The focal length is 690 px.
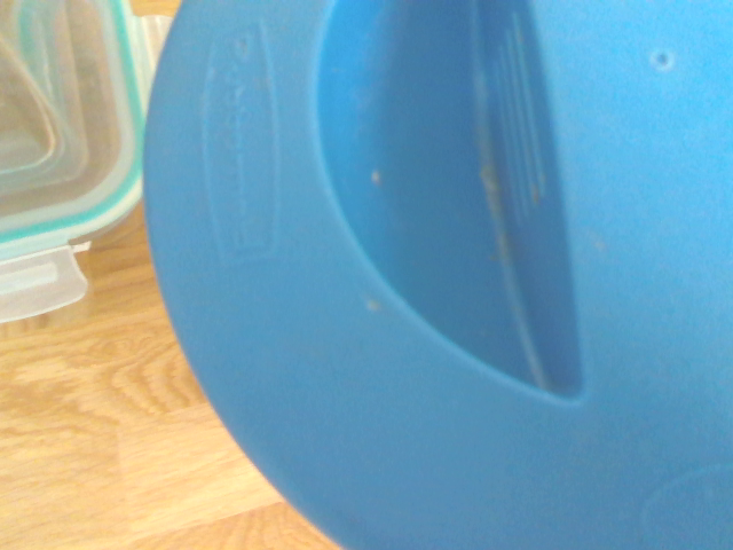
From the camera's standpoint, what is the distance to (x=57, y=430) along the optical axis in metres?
0.312

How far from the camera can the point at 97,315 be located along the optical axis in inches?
12.78

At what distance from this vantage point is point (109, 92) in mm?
292

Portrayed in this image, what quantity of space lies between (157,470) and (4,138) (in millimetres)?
157

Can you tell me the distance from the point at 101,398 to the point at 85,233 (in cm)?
8.0

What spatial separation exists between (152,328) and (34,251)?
0.062 m

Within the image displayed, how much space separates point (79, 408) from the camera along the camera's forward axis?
315 millimetres

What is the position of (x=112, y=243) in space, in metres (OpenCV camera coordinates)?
(-0.122, -0.012, 0.333)

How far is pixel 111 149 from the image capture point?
0.288m

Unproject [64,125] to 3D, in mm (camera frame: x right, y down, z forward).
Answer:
(-127, -60, 293)

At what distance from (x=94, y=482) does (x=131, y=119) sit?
15.8 centimetres

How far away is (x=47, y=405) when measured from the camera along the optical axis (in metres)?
0.314

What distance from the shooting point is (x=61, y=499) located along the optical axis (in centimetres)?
30.5

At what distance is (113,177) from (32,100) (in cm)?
5.5

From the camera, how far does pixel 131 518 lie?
1.002ft

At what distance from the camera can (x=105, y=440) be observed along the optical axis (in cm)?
31.2

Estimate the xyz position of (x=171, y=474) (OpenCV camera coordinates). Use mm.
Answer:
(-87, 91, 310)
